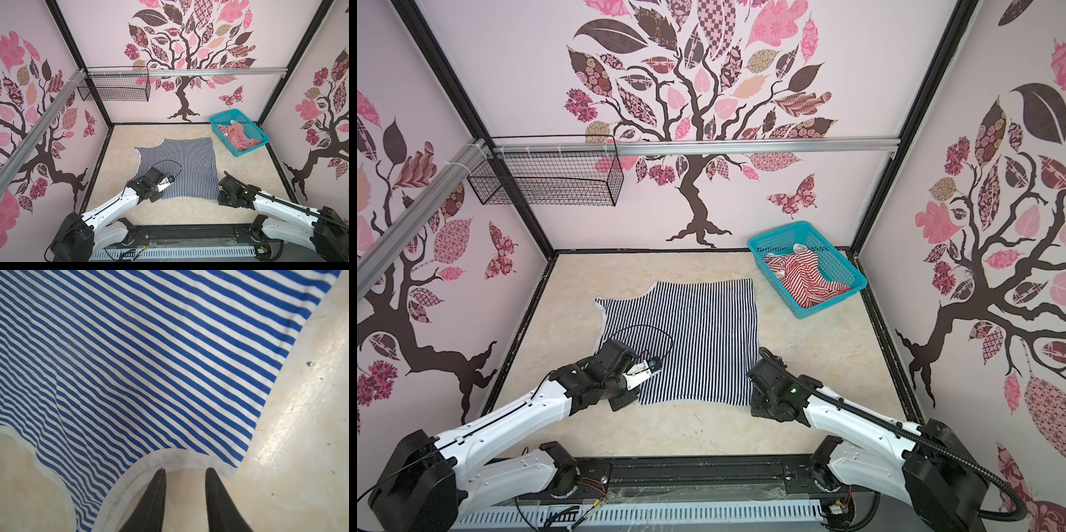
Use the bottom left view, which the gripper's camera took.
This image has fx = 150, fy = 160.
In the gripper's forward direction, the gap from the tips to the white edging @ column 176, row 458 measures 1.8 inches.
